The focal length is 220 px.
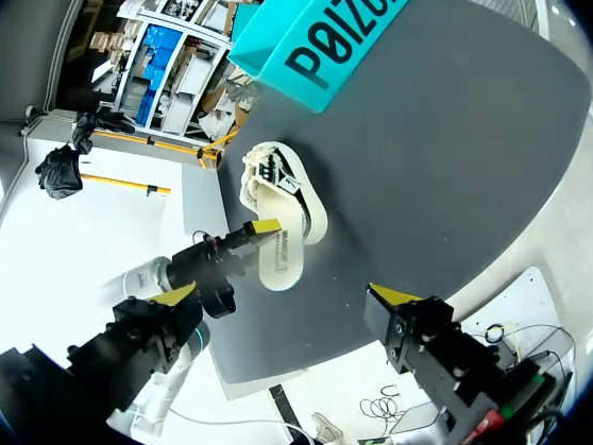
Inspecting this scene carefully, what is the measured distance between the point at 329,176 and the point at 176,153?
2274mm

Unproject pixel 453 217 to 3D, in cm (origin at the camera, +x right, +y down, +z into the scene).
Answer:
(19.5, -0.4, 22.8)

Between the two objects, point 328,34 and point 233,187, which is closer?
point 328,34

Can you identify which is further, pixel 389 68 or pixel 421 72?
pixel 389 68

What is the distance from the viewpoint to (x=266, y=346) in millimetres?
467

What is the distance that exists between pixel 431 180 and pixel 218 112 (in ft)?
8.448

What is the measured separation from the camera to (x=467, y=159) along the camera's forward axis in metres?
0.214

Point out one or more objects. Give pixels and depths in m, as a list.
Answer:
- black table (442, 139): 0.238 m
- open teal cardboard shoebox (342, 26): 0.265 m

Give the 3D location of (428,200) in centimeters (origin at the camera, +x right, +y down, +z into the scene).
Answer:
(17.3, -2.7, 25.4)

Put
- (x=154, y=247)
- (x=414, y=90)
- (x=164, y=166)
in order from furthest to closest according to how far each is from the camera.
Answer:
(x=164, y=166)
(x=154, y=247)
(x=414, y=90)

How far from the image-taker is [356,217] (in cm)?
33.6

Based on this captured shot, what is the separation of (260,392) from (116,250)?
159.2 centimetres

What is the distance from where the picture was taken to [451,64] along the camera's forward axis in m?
0.210

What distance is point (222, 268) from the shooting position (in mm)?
319

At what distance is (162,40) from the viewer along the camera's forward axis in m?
1.204

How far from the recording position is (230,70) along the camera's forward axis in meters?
1.982

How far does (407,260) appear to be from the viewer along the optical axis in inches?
10.61

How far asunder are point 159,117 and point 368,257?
99.77 inches
